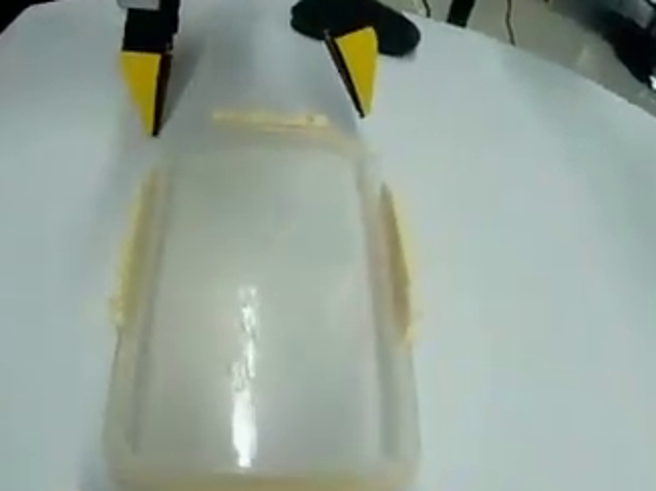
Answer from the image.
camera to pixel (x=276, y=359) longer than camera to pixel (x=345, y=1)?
No.

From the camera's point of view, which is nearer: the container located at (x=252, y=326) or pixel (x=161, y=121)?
container located at (x=252, y=326)

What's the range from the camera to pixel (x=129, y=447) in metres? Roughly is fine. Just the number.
0.12

